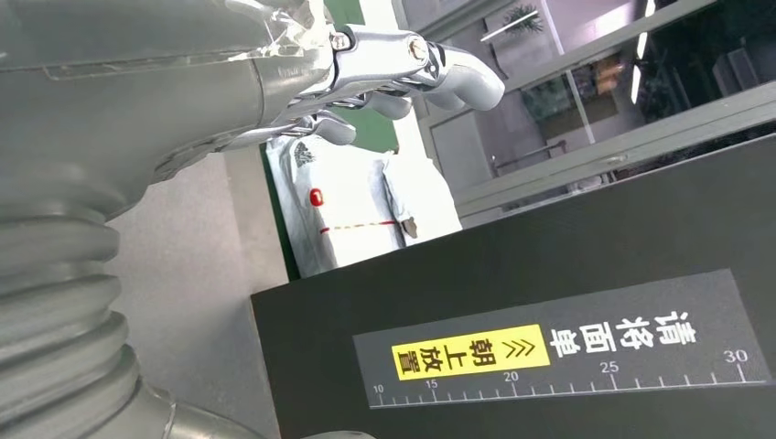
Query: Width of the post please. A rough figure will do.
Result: 46 millimeters
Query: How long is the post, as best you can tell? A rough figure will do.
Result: 193 millimeters
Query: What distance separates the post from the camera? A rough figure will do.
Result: 190 millimeters
